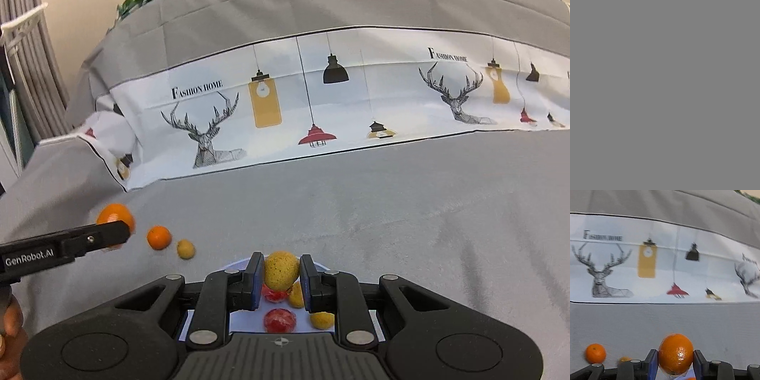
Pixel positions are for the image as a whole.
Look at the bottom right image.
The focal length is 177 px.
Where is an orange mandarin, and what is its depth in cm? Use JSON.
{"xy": [675, 353], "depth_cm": 14.3}
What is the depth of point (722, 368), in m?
0.099
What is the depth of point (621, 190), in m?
0.449
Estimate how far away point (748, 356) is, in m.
0.409
